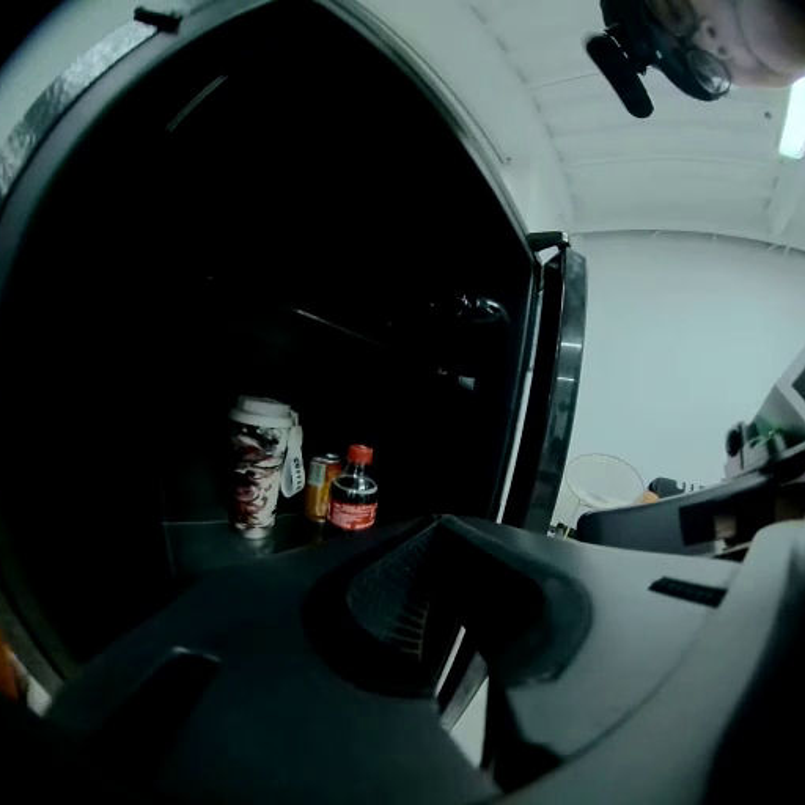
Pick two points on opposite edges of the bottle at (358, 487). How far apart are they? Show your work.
Actual size ≈ 5.3 cm
Endpoints: (332, 486), (378, 489)
Size in pixels = √((378 − 332)² + (489 − 486)²) = 46 px
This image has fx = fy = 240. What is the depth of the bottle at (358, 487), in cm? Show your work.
Distance = focal length × actual size / size in pixels = 240 × 5.3 / 46 = 27.7 cm
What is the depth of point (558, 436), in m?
0.234
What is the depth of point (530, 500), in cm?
22.8
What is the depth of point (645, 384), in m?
1.408
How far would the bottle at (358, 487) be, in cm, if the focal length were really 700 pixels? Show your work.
Distance = focal length × actual size / size in pixels = 700 × 5.3 / 46 = 80.7 cm
